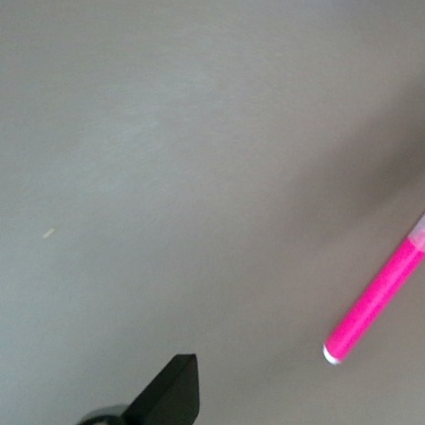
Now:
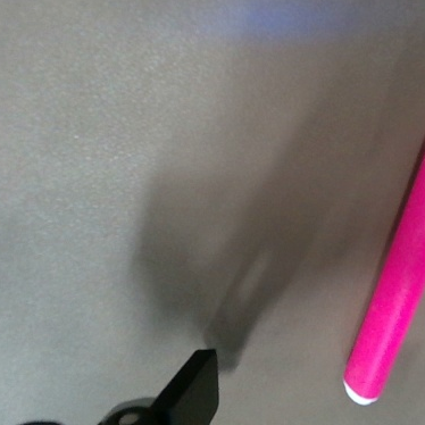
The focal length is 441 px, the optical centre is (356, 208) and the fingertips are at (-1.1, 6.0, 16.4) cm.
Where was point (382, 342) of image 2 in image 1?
[353, 327]
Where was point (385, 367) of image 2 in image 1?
[355, 342]
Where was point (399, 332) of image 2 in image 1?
[366, 324]
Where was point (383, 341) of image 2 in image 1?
[354, 327]
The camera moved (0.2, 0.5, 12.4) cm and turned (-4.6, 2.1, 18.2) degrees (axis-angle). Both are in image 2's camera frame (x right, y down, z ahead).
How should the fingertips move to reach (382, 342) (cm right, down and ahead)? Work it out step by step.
Same point in image 1: (353, 327)
Lens distortion: small
With the camera's turn undone = (353, 327) rotated by (4.6, -2.1, -18.2) degrees = (368, 288)
Shift in y = 288 - 342 = -54 px
Pixels from centre = 288 - 208 = 80 px
Depth = (focal length * move down - pixels from centre * move ahead) / shift = (441 * 0.5 - 80 * 12.4) / (-54) = (220.5 - 992) / (-54) = -771.5 / (-54) = 14.3 cm
Right of the camera = (x - centre x) * depth / focal length = (382 - 356) * 14.3 / 441 = 0.8 cm
Down from the camera = (y - centre y) * depth / focal length = (342 - 208) * 14.3 / 441 = 4.3 cm
From the fingertips = (right, down, depth) - fingertips = (0.8, 4.3, 14.3) - (-1.1, 6.0, 16.4) = (1.9, -1.7, -2.1) cm
If I closed now, would that point be between the fingertips? no
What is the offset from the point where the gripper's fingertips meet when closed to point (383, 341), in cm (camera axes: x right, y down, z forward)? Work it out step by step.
Same point in image 1: (354, 327)
Lens distortion: small
With the camera's turn undone = (354, 327) rotated by (4.6, -2.1, -18.2) degrees = (369, 288)
Shift in y = 288 - 341 = -53 px
Pixels from centre = 288 - 208 = 80 px
Depth = (focal length * move down - pixels from centre * move ahead) / shift = (441 * 0.5 - 80 * 12.4) / (-53) = (220.5 - 992) / (-53) = -771.5 / (-53) = 14.6 cm
Right of the camera = (x - centre x) * depth / focal length = (383 - 356) * 14.6 / 441 = 0.9 cm
Down from the camera = (y - centre y) * depth / focal length = (341 - 208) * 14.6 / 441 = 4.4 cm
From the fingertips = (right, down, depth) - fingertips = (0.9, 4.4, 14.6) - (-1.1, 6.0, 16.4) = (2.0, -1.6, -1.8) cm
If I closed now, would that point be between the fingertips? maybe
